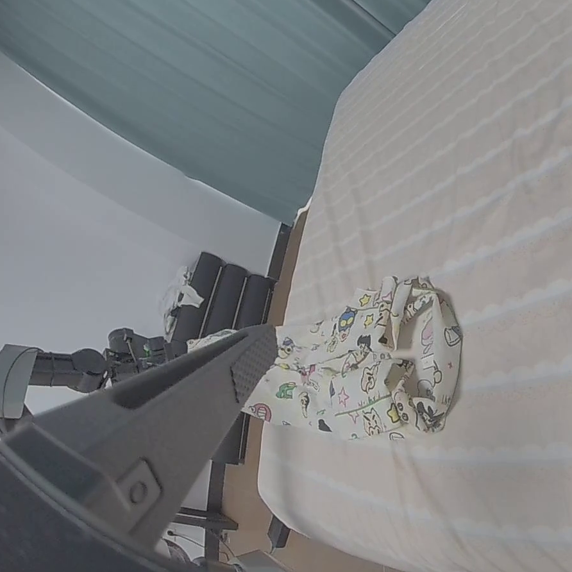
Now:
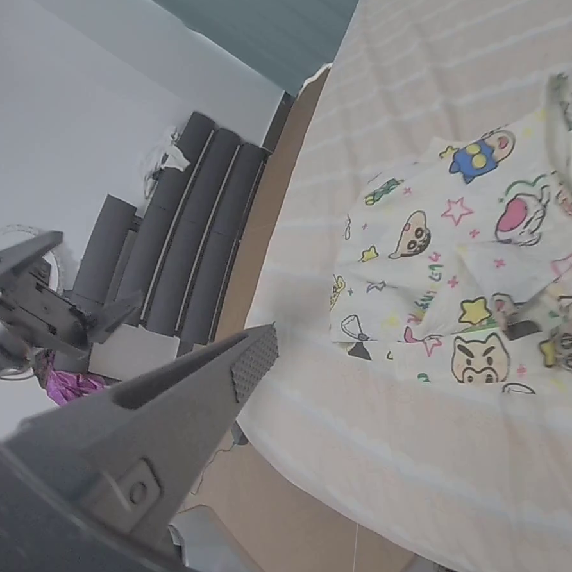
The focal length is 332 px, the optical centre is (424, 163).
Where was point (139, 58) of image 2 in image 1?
[148, 208]
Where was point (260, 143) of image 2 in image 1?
[265, 273]
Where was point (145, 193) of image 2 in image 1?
[166, 329]
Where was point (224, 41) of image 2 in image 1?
[221, 185]
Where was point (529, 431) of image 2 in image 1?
[406, 462]
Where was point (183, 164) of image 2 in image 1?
[197, 301]
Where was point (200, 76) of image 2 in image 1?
[203, 219]
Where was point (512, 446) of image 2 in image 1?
[399, 471]
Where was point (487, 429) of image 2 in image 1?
[388, 463]
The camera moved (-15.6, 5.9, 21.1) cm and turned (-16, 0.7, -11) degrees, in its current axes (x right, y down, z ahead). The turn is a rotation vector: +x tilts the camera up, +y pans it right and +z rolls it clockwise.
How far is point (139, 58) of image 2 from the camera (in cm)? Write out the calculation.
In image 1: (148, 208)
Lens distortion: too large to triangulate
Estimated depth ~ 145.1 cm
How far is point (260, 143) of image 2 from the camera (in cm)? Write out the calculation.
In image 1: (265, 273)
Lens distortion: too large to triangulate
Estimated depth ~ 201.6 cm
